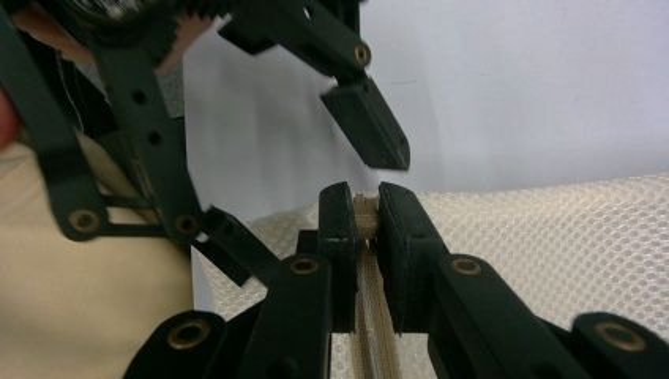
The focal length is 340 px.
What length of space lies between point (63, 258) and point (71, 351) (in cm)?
5.2

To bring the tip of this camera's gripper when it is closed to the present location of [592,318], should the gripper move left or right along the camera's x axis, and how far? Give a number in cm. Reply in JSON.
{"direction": "right", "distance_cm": 3.3}

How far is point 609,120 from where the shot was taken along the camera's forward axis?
17.4cm

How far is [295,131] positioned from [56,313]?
0.168m

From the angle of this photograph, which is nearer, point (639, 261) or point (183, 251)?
point (639, 261)

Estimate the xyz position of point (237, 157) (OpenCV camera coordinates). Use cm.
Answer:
(-5.1, -1.7, 18.0)

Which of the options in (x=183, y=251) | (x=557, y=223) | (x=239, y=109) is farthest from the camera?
(x=183, y=251)

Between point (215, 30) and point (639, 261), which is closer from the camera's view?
point (639, 261)

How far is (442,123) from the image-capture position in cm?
17.8

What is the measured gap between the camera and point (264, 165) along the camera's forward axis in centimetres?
17.9

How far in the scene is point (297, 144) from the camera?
0.180 metres

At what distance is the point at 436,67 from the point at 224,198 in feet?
0.432

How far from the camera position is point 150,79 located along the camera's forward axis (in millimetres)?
93

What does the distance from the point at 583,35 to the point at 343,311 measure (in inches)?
8.01

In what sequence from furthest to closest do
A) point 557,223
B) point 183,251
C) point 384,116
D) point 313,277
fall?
point 183,251, point 557,223, point 384,116, point 313,277

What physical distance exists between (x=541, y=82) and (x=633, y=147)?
5.5 cm

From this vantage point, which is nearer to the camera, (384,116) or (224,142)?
(384,116)

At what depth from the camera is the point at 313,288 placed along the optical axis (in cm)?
6.0

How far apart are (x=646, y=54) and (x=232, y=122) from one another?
22.1cm

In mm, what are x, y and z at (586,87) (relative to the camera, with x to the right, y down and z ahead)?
(132, -53, 178)

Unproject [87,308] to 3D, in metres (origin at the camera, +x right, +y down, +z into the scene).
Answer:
(-0.140, 0.068, 0.193)

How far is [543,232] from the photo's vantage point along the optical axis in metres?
0.161

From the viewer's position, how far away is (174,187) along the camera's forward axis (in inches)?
3.90

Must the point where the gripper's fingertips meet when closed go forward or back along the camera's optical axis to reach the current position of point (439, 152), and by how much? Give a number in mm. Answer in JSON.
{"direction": "forward", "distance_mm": 63}

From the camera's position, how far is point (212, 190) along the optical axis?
0.178 m

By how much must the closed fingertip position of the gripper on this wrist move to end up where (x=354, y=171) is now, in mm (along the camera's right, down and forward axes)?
(2, -16, 63)

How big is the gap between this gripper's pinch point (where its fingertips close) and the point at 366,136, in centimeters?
4.4
